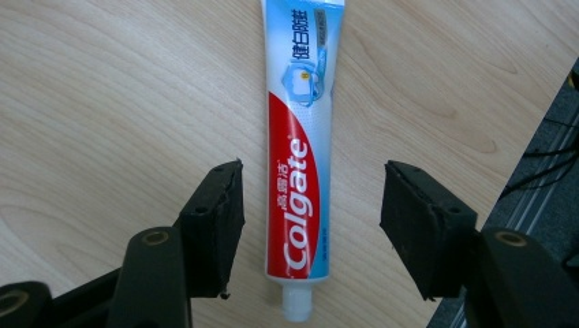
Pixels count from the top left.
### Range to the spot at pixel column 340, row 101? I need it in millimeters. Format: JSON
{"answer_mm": 211}

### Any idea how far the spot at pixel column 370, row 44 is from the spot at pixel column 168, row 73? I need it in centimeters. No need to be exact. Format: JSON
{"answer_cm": 14}

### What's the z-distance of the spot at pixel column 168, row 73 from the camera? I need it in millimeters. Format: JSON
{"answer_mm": 192}

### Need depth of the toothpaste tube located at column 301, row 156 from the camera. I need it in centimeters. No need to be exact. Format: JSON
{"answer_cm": 17}

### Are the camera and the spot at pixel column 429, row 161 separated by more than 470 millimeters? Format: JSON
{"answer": false}

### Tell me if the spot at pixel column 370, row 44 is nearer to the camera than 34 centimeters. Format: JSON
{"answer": true}

